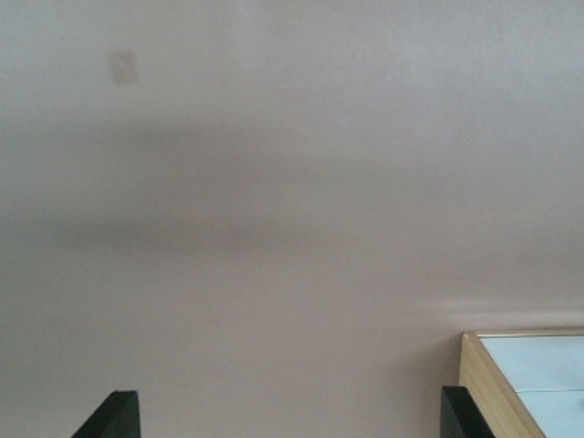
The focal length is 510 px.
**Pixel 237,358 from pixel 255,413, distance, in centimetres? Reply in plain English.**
I get 7.3 cm.

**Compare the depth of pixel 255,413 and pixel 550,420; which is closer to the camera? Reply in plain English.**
Pixel 550,420 is closest.

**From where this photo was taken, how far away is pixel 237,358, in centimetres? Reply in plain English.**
Its depth is about 56.7 cm.

